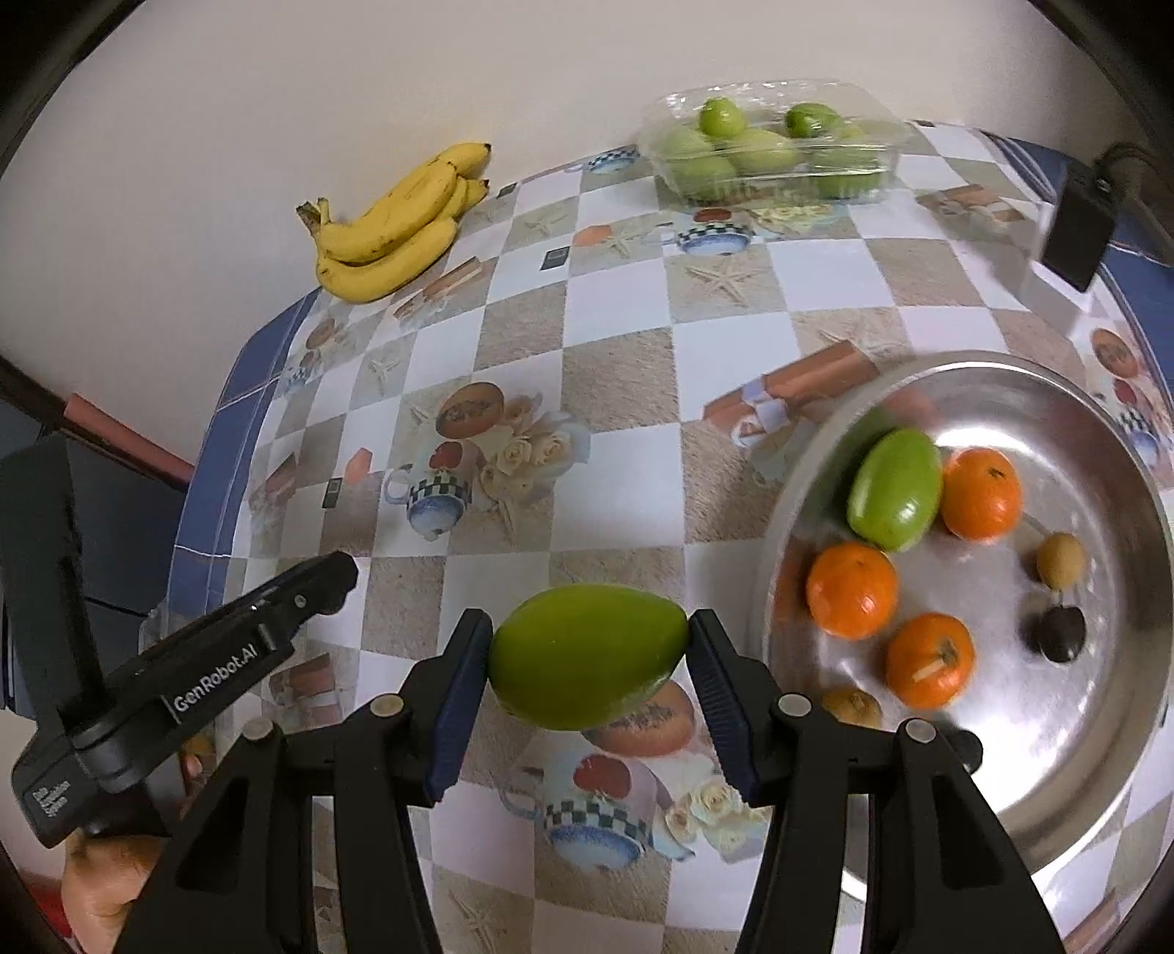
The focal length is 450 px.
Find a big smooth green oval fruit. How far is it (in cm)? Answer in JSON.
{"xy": [588, 665], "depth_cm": 9.9}
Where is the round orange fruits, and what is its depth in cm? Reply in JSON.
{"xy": [852, 589], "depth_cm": 13.5}
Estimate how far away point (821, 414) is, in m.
0.186
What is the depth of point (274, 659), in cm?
10.4
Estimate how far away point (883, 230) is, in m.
0.199
